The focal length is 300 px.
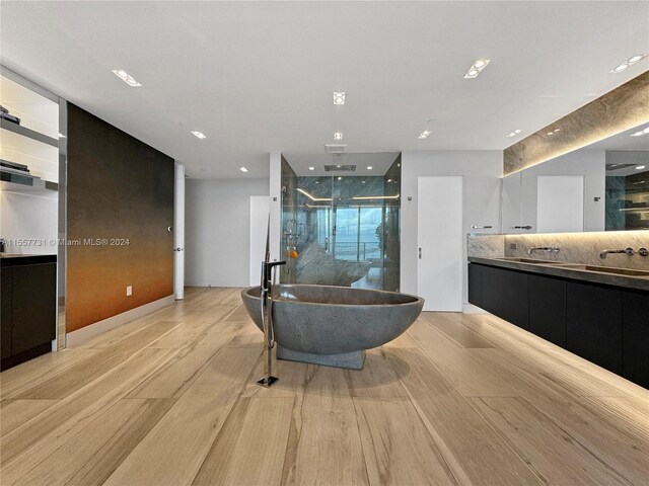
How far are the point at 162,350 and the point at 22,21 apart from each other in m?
2.60

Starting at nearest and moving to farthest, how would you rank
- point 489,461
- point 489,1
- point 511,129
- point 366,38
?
1. point 489,461
2. point 489,1
3. point 366,38
4. point 511,129

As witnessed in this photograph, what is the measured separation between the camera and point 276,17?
181 centimetres

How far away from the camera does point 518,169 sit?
414 cm

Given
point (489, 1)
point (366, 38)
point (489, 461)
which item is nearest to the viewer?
point (489, 461)

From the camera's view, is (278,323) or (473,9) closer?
(473,9)

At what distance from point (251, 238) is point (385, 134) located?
3.80m

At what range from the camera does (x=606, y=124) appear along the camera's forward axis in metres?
2.80

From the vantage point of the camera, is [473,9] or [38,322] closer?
[473,9]

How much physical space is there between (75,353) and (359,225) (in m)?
4.11

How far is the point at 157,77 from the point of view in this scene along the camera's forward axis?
2471 mm

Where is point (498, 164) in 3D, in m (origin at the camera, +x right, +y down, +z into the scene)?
(2.61, -1.18, 4.46)

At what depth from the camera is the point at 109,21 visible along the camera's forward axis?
6.07ft

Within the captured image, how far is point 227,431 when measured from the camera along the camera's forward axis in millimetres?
1587

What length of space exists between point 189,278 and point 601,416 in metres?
6.80

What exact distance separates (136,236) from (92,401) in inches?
103

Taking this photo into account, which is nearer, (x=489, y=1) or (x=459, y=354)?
(x=489, y=1)

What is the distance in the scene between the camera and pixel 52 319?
274 cm

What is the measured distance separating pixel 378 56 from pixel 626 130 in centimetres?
230

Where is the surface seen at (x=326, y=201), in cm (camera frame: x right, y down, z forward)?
(3, -74, 537)

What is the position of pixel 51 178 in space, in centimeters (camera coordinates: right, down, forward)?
(-258, -61, 281)

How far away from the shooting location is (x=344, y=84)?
257 cm

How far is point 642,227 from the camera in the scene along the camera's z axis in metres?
2.40
